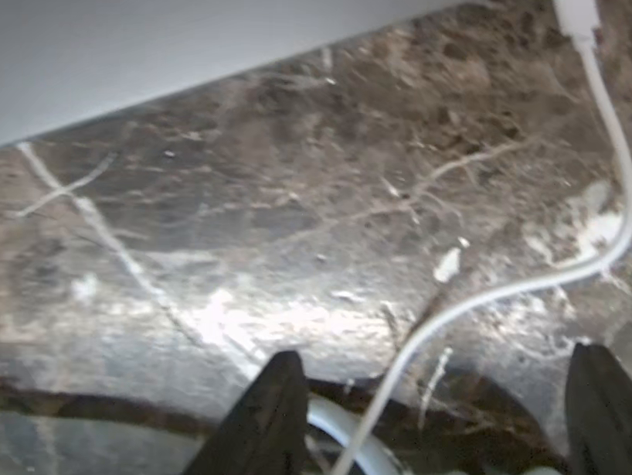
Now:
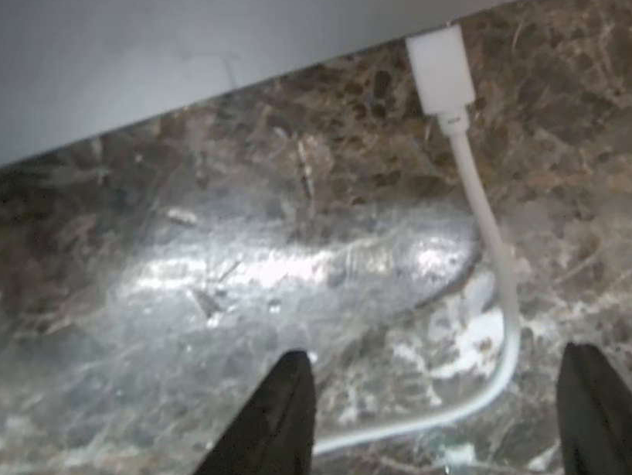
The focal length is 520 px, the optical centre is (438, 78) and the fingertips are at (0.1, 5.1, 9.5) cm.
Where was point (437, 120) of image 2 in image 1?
[571, 41]
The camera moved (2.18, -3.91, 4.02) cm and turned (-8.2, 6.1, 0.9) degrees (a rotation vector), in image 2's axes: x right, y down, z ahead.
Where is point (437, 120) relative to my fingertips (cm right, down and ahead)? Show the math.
In image 1: (571, 41)
Lens distortion: small
Corrected for the turn = (571, 41) rotated by (8.2, -6.1, -0.9) degrees = (514, -35)
Disparity in y = -35 − 120 = -155 px
Pixels from centre = -35 − 78 = -113 px
Depth = (focal length × move down − pixels from centre × move ahead) ÷ disparity = (520 × (-3.91) − (-113) × 4.02) ÷ (-155) = (-2033.2 − (-454.26)) ÷ (-155) = -1578.94 ÷ (-155) = 10.2 cm
Right of the camera = (x − centre x) × depth ÷ focal length = (437 − 438) × 10.2 ÷ 520 = 0.0 cm
Down from the camera = (y − centre y) × depth ÷ focal length = (120 − 78) × 10.2 ÷ 520 = 0.8 cm
From the fingertips = (right, down, depth) − fingertips = (0.0, 0.8, 10.2) − (0.1, 5.1, 9.5) = (-0.1, -4.3, 0.7) cm
Between the fingers? no
